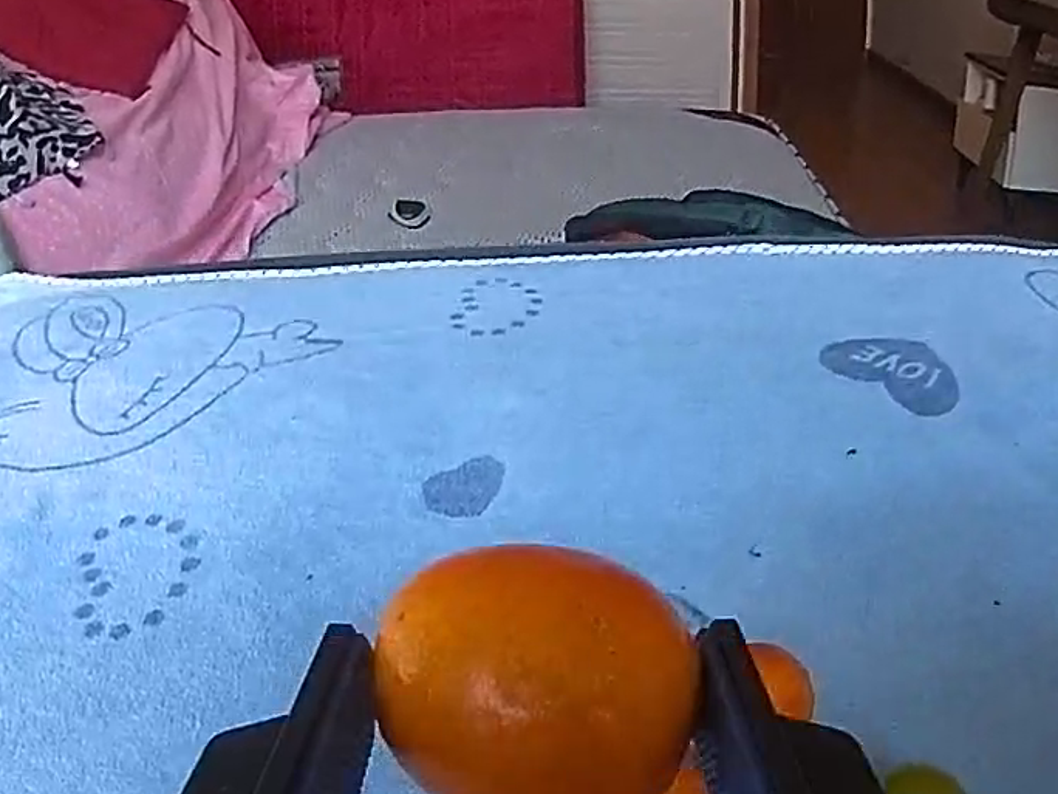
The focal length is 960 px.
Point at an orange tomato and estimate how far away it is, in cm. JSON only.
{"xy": [537, 678], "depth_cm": 10.5}
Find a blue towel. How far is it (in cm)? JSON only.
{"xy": [984, 482], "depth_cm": 36.0}
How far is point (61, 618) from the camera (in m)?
0.31
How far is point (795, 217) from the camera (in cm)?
110.3
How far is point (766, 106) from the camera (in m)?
3.90
